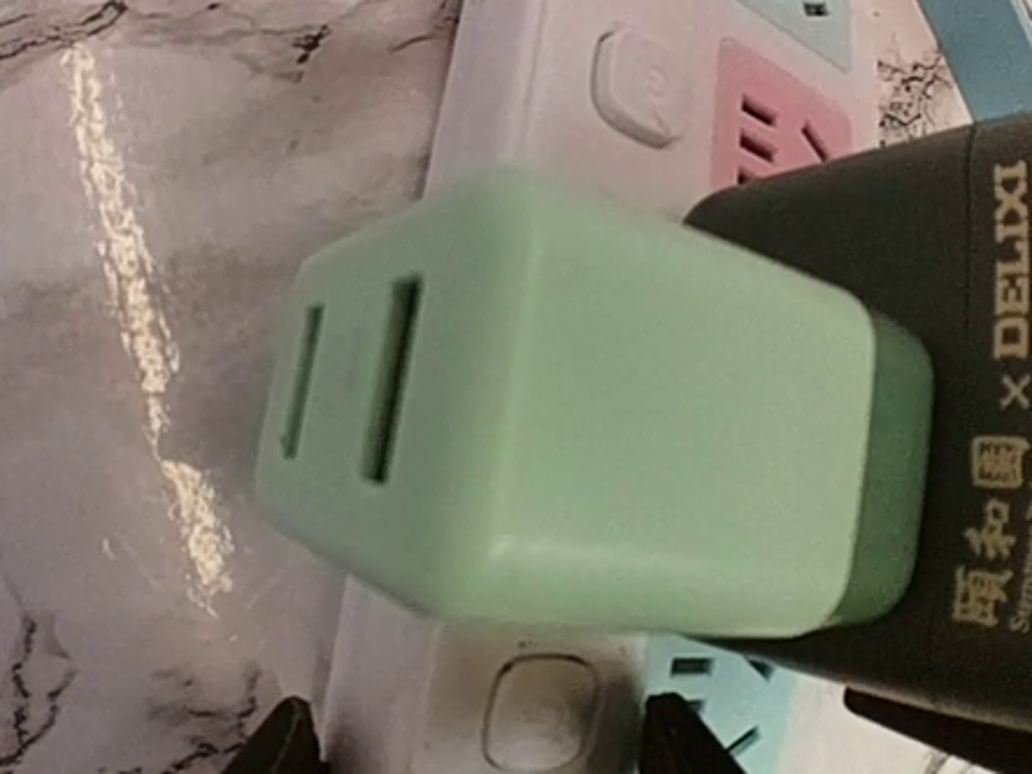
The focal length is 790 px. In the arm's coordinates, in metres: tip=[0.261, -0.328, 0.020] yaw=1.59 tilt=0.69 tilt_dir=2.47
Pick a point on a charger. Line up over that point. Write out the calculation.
Charger: pixel (1019, 240)
Spot straight below the gripper: (480, 735)
Offset right in the image ≈ 0.022 m
Offset up in the image ≈ 0.056 m
Image right, in the arm's axes = (cos(yaw), sin(yaw)) = (cos(1.59), sin(1.59)) = (-0.019, 1.000)
Image up, in the arm's axes = (-sin(yaw), cos(yaw)) = (-1.000, -0.019)
Move = offset right * image right + offset up * image up = 0.022 * (-0.019, 1.000) + 0.056 * (-1.000, -0.019) = (-0.056, 0.021) m
New position = tip + move = (0.261, -0.328) + (-0.056, 0.021) = (0.205, -0.307) m
Distance to move = sqrt((-0.056)^2 + 0.021^2) = 0.060 m
Lined up already (within 0.02 m)? 0.060 >= 0.02, so no
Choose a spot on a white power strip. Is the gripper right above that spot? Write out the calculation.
White power strip: pixel (661, 49)
Spot straight below the gripper: (480, 735)
Offset right in the image ≈ 0.027 m
Offset up in the image ≈ 0.092 m
Image right, in the arm's axes = (cos(yaw), sin(yaw)) = (cos(1.59), sin(1.59)) = (-0.019, 1.000)
Image up, in the arm's axes = (-sin(yaw), cos(yaw)) = (-1.000, -0.019)
Move = offset right * image right + offset up * image up = 0.027 * (-0.019, 1.000) + 0.092 * (-1.000, -0.019) = (-0.093, 0.025) m
New position = tip + move = (0.261, -0.328) + (-0.093, 0.025) = (0.168, -0.303) m
Distance to move = sqrt((-0.093)^2 + 0.025^2) = 0.096 m
Lined up (within 0.02 m)? 0.096 >= 0.02, so no
